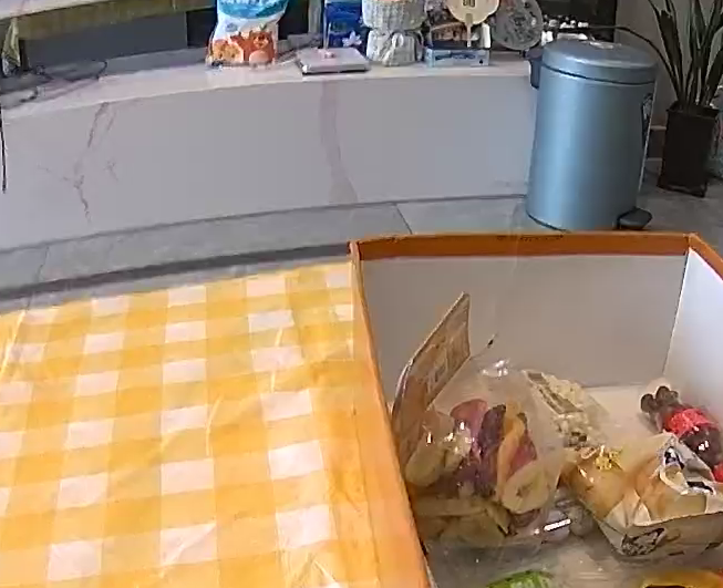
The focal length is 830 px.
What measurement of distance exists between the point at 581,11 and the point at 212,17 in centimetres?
90.6

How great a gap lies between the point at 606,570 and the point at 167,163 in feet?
5.011

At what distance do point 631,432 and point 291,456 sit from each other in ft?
0.683

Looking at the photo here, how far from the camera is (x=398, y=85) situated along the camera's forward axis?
176.3 cm

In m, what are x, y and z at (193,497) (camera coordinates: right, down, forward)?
(-0.096, 0.111, 0.450)

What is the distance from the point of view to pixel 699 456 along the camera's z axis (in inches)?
17.04

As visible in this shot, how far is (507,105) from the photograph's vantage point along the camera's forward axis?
1819 mm

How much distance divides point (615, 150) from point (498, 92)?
0.976 ft

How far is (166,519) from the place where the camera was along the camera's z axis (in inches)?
17.10

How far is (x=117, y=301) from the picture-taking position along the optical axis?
655 millimetres

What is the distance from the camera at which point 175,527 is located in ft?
1.409

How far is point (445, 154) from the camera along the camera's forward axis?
72.85 inches

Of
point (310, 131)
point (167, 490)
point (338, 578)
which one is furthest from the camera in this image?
point (310, 131)

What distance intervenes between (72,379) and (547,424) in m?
0.343

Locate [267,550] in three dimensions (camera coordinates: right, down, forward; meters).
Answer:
(-0.051, 0.130, 0.413)

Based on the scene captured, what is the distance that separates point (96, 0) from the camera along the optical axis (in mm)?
1802

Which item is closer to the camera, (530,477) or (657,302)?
(530,477)

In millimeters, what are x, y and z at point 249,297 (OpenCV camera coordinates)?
(-88, 1, 650)

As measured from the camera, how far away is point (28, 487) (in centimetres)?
46.0

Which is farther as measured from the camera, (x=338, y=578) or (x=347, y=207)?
(x=347, y=207)

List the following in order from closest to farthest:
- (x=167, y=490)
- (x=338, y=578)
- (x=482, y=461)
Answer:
(x=482, y=461)
(x=338, y=578)
(x=167, y=490)

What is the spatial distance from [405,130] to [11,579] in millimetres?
1529

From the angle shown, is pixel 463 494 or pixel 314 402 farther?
pixel 314 402
